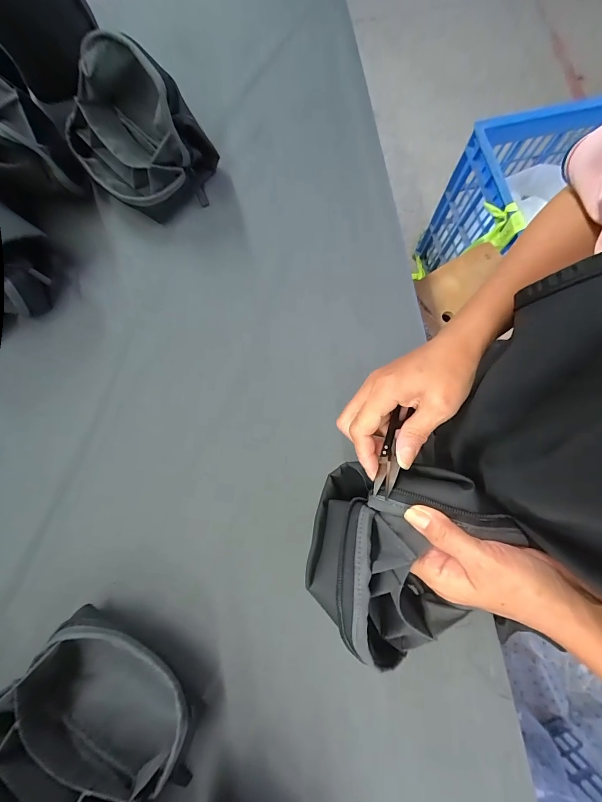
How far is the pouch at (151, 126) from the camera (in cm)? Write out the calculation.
Opposite edges: (95, 29), (201, 204)
True span: about 25.7 cm
Span in the image = sqrt((201 - 95)^2 + (204 - 29)^2) = 205 px
Focal length: about 340 px
Distance = focal length * true span / span in the image = 340 * 25.7 / 205 = 42.6 cm
